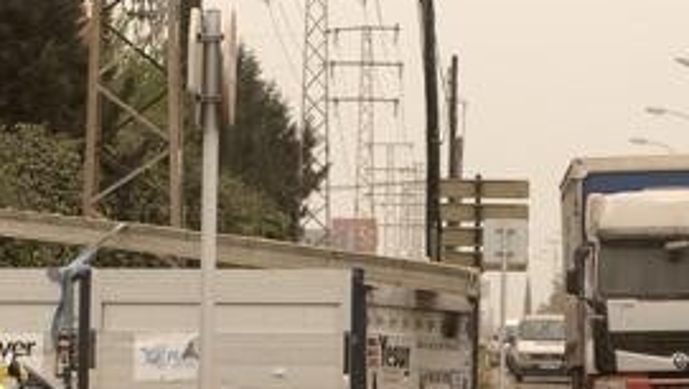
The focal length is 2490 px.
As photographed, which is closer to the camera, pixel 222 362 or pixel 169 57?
pixel 222 362

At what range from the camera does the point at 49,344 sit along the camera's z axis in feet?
51.3

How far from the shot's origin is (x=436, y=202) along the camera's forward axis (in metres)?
33.7

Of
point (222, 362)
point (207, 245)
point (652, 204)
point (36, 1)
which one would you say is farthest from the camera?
point (36, 1)

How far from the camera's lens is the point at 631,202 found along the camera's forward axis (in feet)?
104

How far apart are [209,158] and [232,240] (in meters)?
3.93

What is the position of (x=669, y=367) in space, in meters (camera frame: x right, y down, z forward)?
(4.14, 2.20, 31.86)

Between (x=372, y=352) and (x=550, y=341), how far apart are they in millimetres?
53359

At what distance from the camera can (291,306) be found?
607 inches

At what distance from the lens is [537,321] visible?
232 feet

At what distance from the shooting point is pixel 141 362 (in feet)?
51.1

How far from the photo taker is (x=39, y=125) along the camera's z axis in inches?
1863

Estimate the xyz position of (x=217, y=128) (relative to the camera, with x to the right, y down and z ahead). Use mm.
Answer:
(-628, -327, 12274)

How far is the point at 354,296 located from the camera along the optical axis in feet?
50.2

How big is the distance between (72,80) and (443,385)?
38.0 metres

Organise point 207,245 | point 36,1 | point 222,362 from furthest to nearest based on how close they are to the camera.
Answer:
point 36,1
point 222,362
point 207,245

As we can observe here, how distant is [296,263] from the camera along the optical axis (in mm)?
16469

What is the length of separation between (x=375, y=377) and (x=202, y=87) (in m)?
3.92

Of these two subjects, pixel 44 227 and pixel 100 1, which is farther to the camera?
pixel 100 1

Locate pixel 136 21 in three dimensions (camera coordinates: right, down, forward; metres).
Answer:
(-5.88, -4.88, 69.95)

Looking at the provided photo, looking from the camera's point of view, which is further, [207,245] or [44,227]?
[44,227]

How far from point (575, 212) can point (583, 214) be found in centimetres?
100

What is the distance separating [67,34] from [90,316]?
128 ft
